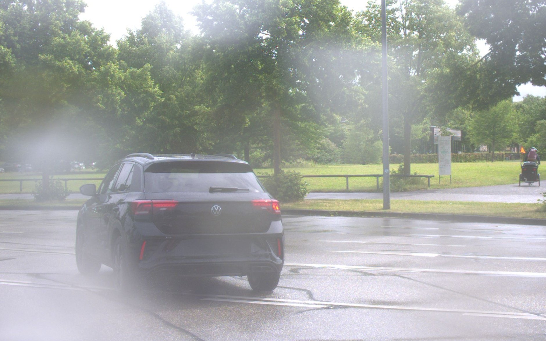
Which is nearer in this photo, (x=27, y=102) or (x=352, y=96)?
(x=352, y=96)

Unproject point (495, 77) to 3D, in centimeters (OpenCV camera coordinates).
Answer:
(611, -254, 2736)

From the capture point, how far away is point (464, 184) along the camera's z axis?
4084cm

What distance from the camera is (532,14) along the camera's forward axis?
89.4 ft

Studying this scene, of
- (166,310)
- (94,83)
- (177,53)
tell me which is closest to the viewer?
(166,310)

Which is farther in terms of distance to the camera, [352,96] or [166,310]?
[352,96]

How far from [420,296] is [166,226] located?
3180 mm

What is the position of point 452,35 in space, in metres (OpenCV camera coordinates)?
(6.88, -5.13, 38.12)

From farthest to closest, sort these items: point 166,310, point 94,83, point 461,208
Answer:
point 94,83 → point 461,208 → point 166,310

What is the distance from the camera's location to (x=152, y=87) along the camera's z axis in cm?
3856

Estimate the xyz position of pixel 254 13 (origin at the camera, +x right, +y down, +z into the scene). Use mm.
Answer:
(-598, -5192, 33128)

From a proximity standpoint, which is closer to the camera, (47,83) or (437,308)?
(437,308)

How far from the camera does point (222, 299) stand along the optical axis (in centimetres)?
1039

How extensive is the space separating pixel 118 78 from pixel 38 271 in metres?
24.0

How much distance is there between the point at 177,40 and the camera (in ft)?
145

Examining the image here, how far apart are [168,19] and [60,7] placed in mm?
8702

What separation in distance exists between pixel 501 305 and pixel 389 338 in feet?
7.67

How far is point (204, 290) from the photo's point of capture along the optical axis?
9.81 m

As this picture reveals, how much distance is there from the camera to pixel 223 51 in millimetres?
31456

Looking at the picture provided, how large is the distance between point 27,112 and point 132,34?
809 cm

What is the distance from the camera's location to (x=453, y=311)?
32.6ft

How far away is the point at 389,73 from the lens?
103 feet

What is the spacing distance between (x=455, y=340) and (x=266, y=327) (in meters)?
1.77
